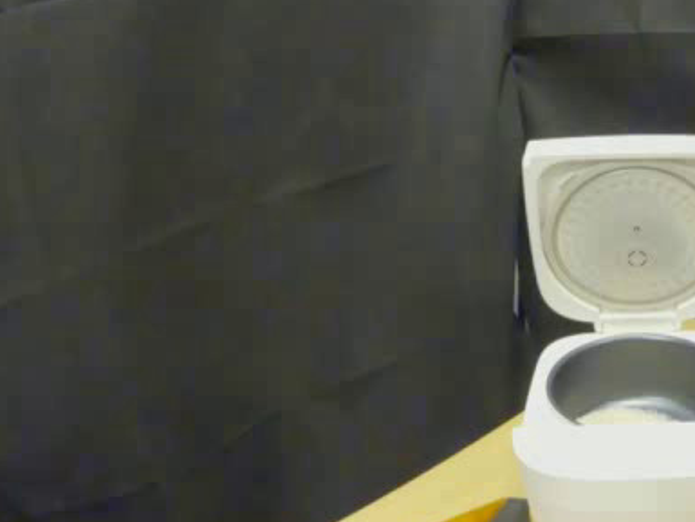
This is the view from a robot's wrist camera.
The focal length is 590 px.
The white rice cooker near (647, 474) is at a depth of 419 mm.
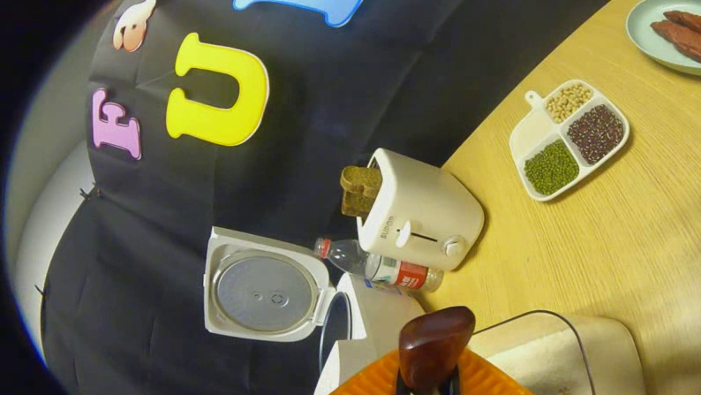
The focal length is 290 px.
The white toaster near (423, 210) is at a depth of 344 mm.
